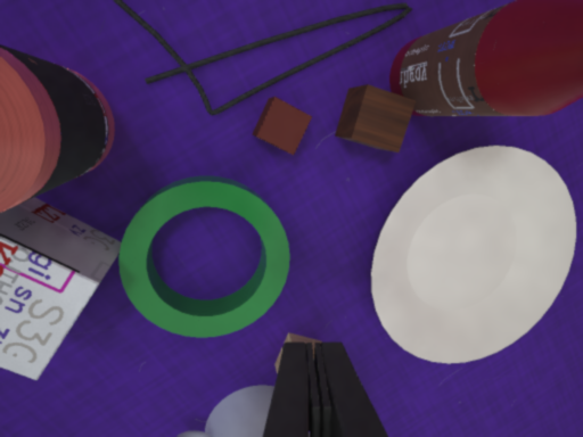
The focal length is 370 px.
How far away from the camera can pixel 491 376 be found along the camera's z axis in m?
0.355

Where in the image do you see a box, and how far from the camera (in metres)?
(44, 280), 0.183 metres

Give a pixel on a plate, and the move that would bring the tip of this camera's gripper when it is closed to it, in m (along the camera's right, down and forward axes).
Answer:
(474, 254), offset (0.143, -0.032, 0.156)

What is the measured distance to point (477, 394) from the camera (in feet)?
1.171

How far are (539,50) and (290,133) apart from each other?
128 millimetres

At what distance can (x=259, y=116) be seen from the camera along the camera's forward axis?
0.810ft

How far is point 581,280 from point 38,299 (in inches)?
16.91

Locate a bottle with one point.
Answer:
[497, 63]

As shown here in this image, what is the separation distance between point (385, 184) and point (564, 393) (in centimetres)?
31.2

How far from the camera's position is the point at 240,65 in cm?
23.6

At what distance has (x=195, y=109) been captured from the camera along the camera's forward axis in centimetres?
23.7

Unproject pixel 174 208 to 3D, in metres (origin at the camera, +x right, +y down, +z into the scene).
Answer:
(-0.071, -0.006, 0.227)

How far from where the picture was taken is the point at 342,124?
251 millimetres

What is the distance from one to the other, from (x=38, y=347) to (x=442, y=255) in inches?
10.96

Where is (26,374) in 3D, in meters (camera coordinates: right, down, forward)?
(-0.138, 0.082, 0.194)

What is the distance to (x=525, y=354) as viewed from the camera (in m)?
0.357

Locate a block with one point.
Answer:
(281, 125)

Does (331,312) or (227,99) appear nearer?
(227,99)

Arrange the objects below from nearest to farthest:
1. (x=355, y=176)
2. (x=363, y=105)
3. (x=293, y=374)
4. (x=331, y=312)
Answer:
(x=293, y=374) → (x=363, y=105) → (x=355, y=176) → (x=331, y=312)

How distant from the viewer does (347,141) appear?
10.41 inches

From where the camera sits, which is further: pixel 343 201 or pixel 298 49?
pixel 343 201
